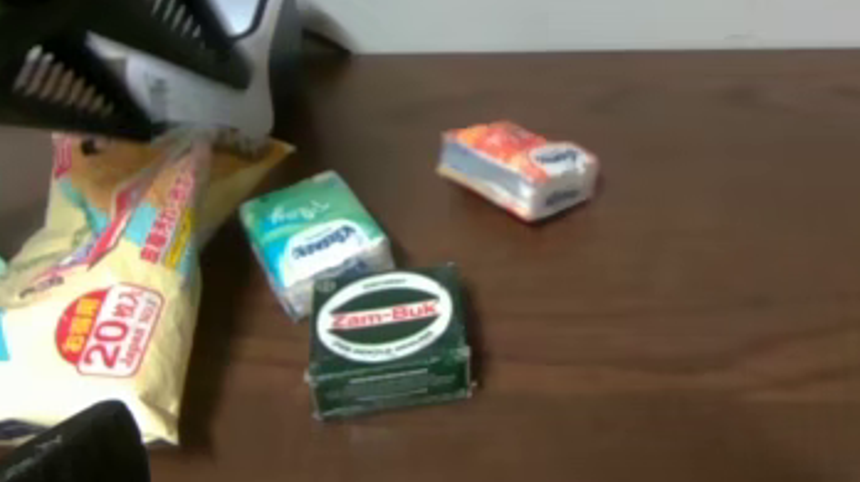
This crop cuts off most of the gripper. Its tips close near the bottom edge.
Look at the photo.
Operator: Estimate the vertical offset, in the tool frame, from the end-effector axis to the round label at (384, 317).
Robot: down: 11.7 centimeters
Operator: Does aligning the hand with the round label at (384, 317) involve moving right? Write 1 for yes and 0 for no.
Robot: 0
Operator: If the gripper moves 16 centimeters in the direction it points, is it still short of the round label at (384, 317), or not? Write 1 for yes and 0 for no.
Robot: 1
